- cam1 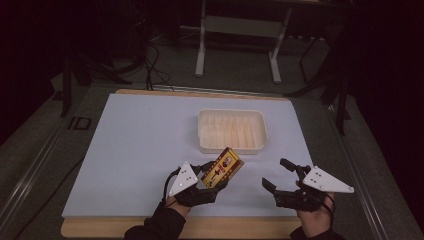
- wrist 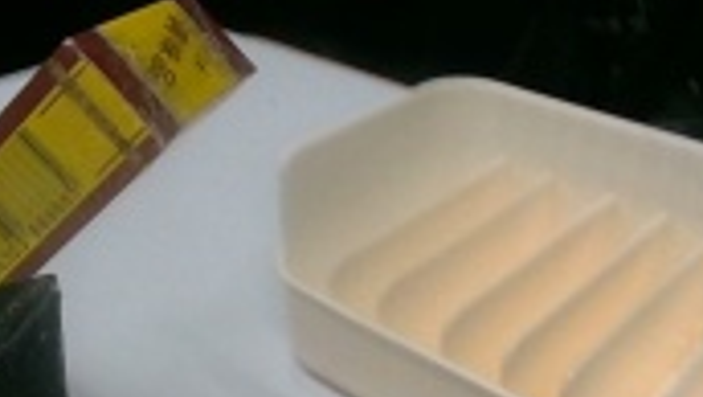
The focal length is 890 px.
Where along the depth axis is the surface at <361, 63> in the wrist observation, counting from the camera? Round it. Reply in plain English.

175 cm, roughly.

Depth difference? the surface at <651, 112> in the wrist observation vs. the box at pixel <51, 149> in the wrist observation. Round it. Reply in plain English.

The surface at <651, 112> in the wrist observation sits 206 cm further back.

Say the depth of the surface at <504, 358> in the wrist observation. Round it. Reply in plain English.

30 cm from the camera.

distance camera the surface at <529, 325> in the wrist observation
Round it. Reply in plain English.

Around 34 cm.

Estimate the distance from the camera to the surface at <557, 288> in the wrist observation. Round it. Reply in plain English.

It's 35 cm away.

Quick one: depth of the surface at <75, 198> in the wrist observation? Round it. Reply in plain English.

It's roughly 16 cm from the lens.

